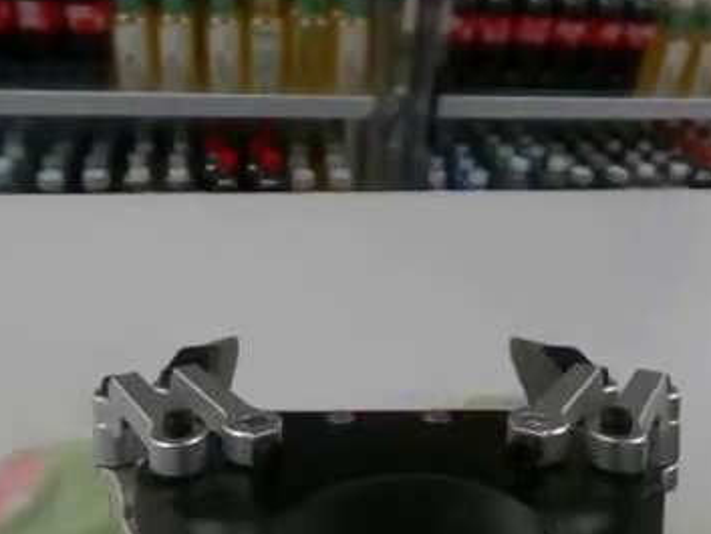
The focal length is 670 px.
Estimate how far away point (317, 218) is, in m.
0.582
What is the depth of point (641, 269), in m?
0.545
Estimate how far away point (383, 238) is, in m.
0.562
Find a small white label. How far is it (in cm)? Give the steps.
Location: (264, 31)
Opposite edges: (266, 21), (266, 91)
Size in the image = 91 - 21 = 70 px
True size: about 11.6 cm
Depth = focal length * true size / size in the image = 670 * 11.6 / 70 = 111.0 cm
